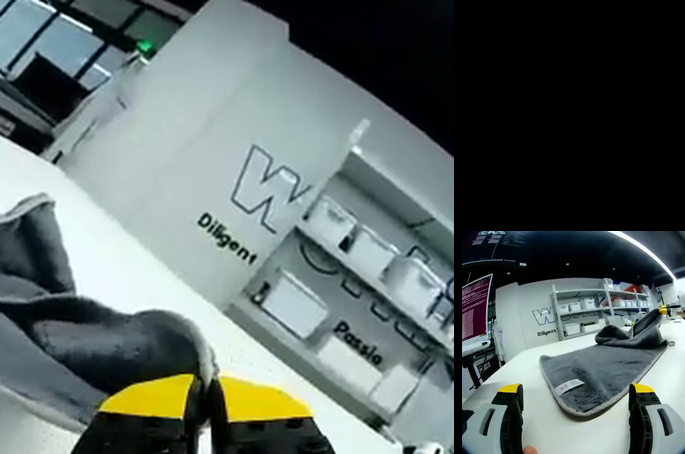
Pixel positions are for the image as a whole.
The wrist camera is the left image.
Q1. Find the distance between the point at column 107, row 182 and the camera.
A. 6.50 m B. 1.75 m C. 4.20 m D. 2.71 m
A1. D

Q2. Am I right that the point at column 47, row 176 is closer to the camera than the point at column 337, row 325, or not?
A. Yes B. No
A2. A

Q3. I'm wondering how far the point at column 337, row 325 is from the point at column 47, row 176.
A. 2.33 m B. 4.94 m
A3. A

